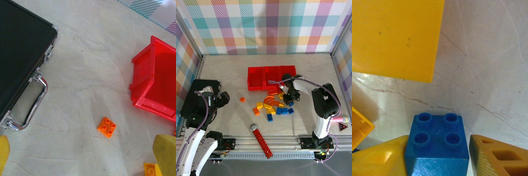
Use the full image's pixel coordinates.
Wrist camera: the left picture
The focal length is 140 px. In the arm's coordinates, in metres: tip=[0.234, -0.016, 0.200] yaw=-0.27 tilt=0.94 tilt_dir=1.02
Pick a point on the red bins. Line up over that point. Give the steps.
Red bins: pixel (164, 84)
Going straight down, the gripper lands at: (42, 151)
Error right in the picture ≈ 0.319 m
Error up in the picture ≈ 0.173 m
Picture right, in the arm's axes = (cos(yaw), sin(yaw)) = (cos(-0.27), sin(-0.27)) = (0.964, -0.267)
Picture up, in the arm's axes = (-sin(yaw), cos(yaw)) = (0.267, 0.964)
Move = error right × picture right + error up × picture up = 0.319 × (0.964, -0.267) + 0.173 × (0.267, 0.964) = (0.354, 0.082) m
New position = tip + move = (0.234, -0.016) + (0.354, 0.082) = (0.588, 0.066) m
Distance to move = √(0.354² + 0.082²) = 0.363 m
Already lined up (within 0.02 m)? 0.363 ≥ 0.02, so no
